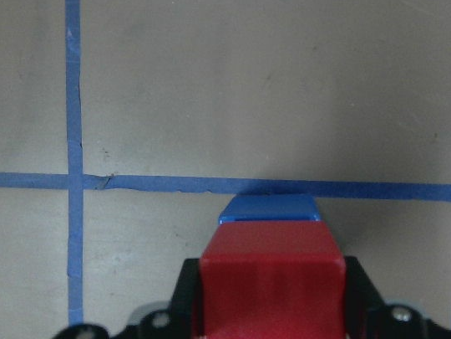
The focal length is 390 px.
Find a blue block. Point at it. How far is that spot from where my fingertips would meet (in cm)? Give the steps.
Where the fingertips would meet: at (269, 278), depth: about 16.0 cm
Blue block: at (290, 207), depth: about 20.0 cm
Forward = object depth - fingertip depth = 20.0 - 16.0 = 4.0 cm
Right of the fingertips: about 1.4 cm
Down from the fingertips: about -2.2 cm
Total distance = sqrt(forward^2 + right^2 + down^2) = sqrt(4.0^2 + 1.4^2 + (-2.2)^2) = 4.8 cm
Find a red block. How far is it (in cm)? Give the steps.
Position in the image: (273, 275)
Opposite edges: (202, 279), (344, 279)
Apparent size = 344 - 202 = 142 px
Actual size: about 4.9 cm
Distance from the camera = focal length * actual size / apparent size = 390 * 4.9 / 142 = 13.5 cm
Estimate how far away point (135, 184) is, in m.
0.246
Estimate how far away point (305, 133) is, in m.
0.232
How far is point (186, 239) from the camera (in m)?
0.244
